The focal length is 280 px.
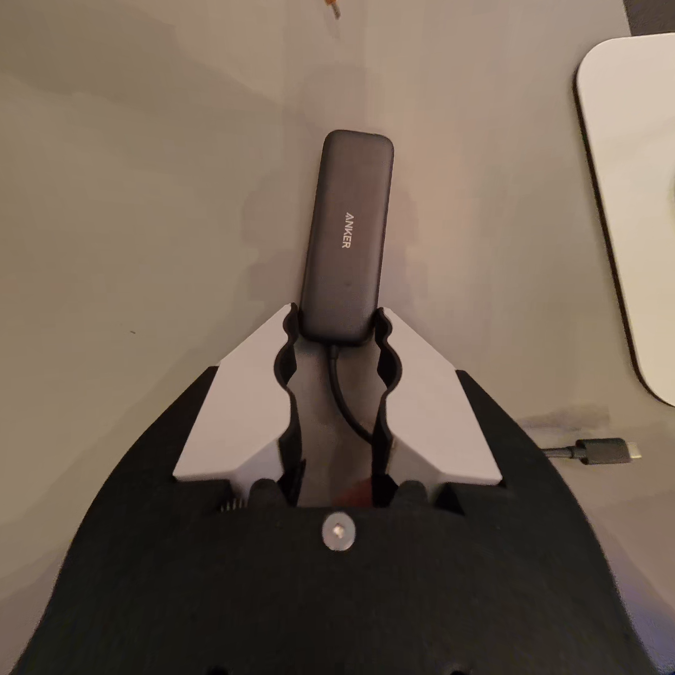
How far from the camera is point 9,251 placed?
0.158 m

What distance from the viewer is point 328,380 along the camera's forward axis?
6.23 inches

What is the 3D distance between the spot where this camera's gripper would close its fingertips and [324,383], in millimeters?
41

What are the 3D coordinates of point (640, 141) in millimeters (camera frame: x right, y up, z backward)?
(182, 118, -170)

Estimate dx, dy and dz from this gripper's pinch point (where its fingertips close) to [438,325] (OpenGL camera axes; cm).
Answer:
(5.7, -0.8, -1.0)

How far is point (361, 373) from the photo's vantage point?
0.159 metres

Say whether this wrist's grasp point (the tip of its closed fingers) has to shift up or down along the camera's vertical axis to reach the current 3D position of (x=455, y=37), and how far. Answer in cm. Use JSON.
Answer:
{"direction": "up", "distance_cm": 17.1}

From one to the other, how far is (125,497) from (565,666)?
7.7 centimetres

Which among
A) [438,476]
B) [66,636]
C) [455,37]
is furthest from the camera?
[455,37]

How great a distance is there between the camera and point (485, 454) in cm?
6.7

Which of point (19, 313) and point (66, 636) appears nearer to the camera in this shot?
point (66, 636)

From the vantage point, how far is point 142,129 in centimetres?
16.5

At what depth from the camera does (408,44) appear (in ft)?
0.573

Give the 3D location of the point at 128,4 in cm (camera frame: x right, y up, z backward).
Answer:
(-12.6, 20.0, -17.0)

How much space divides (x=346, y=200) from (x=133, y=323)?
13.5 centimetres

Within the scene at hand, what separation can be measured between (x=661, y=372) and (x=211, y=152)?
0.287m

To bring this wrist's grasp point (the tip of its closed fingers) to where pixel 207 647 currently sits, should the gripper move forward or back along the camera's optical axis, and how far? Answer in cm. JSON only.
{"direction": "back", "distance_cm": 11.5}

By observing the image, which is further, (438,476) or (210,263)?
(210,263)

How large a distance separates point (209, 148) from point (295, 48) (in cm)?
8.1

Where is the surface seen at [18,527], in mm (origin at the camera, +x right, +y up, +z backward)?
(-165, -98, -147)

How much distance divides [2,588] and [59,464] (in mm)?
65

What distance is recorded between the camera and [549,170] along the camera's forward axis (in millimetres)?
171

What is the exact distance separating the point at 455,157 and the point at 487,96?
45 millimetres

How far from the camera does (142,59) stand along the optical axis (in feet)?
0.552

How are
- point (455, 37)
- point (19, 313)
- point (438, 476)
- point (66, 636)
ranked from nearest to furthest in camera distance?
point (66, 636)
point (438, 476)
point (19, 313)
point (455, 37)

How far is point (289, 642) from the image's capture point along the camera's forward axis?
38mm
